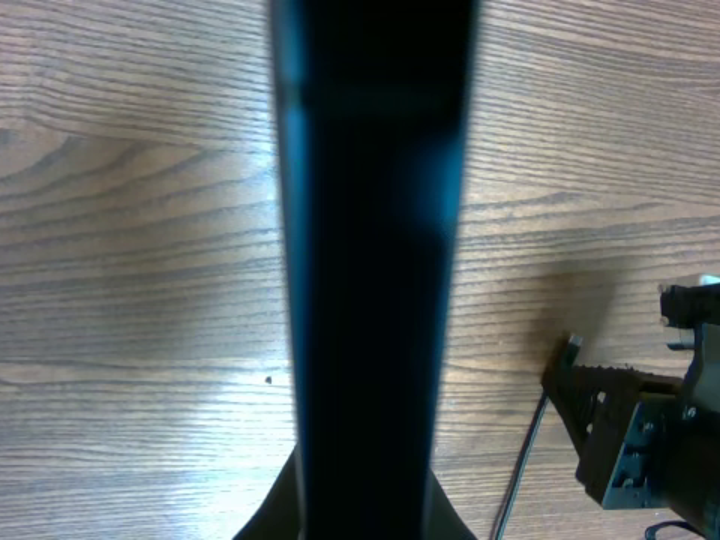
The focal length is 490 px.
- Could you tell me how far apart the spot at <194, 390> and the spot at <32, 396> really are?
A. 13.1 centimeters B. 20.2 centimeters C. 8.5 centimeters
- C
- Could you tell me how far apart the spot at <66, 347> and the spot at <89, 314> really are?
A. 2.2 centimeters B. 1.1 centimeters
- A
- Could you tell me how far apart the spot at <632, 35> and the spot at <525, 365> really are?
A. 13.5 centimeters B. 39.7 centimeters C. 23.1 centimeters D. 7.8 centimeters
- C
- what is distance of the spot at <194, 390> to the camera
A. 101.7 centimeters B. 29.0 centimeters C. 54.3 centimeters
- B
